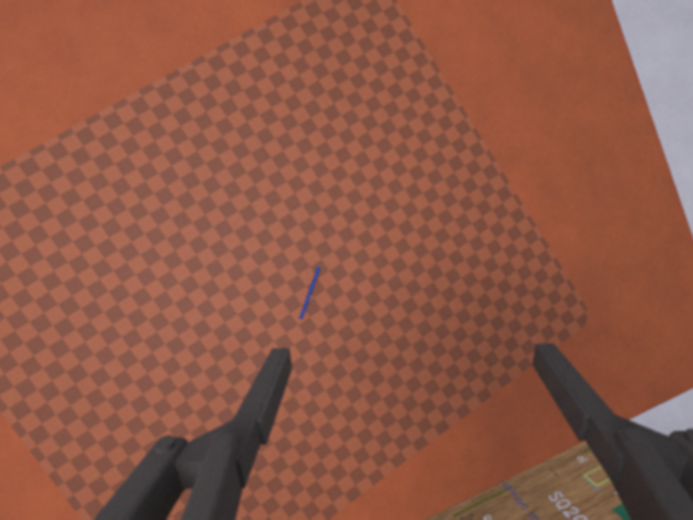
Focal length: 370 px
From the camera, how far is the point at x=81, y=503?
a) 17.4 centimetres
b) 33.4 centimetres
c) 9.0 centimetres

b) 33.4 centimetres

how far away is the point at x=547, y=104 from the camera in this shot
a) 20.1 centimetres
b) 36.6 centimetres
c) 6.0 centimetres
d) 11.0 centimetres

b) 36.6 centimetres

Next, the distance between the point at x=173, y=402 and the point at x=386, y=304.
a) 10.7 centimetres
b) 20.7 centimetres

b) 20.7 centimetres

Given 15 centimetres, is the point at x=173, y=402 nearer the camera than that?
a) Yes
b) No

b) No

What's the distance between the point at x=302, y=260 and the point at x=91, y=478?
a) 18.2 centimetres
b) 25.7 centimetres

b) 25.7 centimetres

